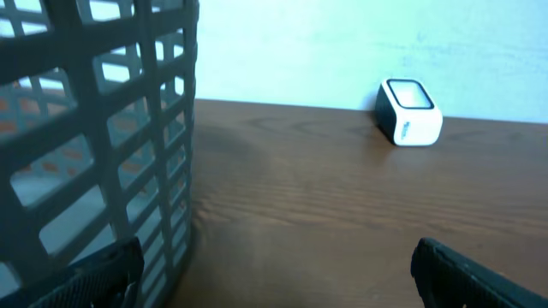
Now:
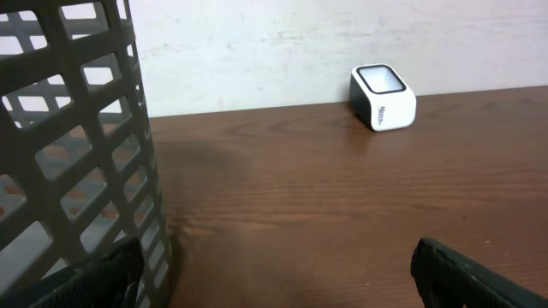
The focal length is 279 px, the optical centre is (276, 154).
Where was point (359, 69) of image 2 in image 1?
[389, 81]
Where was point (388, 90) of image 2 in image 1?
[415, 106]
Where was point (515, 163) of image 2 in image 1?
[536, 200]
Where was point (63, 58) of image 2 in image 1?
[144, 28]
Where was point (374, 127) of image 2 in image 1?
[396, 141]
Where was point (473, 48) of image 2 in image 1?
[507, 77]
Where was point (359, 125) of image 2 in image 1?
[380, 136]
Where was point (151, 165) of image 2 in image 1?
[190, 146]
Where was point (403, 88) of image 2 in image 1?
[431, 106]
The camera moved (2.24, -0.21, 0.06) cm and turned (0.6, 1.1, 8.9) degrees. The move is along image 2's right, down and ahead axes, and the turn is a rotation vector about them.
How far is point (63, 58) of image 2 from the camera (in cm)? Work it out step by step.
Match in image 1: (144, 28)
Lens distortion: small
With the camera's turn undone = (144, 28) rotated by (-0.6, -1.1, -8.9) degrees = (120, 53)
Disparity in x = 120 - 63 = 57 px
Pixels from centre = 120 - 276 = -156 px
Depth = (focal length * move right - pixels from centre * move ahead) / disparity = (279 * 2.24 - (-156) * 0.06) / 57 = (624.96 - (-9.36)) / 57 = 634.32 / 57 = 11.1 cm
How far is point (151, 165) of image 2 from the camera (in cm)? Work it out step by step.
Match in image 1: (190, 146)
Lens distortion: small
With the camera's turn undone = (190, 146) rotated by (-0.6, -1.1, -8.9) degrees = (184, 163)
Disparity in x = 184 - 151 = 33 px
Pixels from centre = 184 - 276 = -92 px
Depth = (focal length * move right - pixels from centre * move ahead) / disparity = (279 * 2.24 - (-92) * 0.06) / 33 = (624.96 - (-5.52)) / 33 = 630.48 / 33 = 19.1 cm
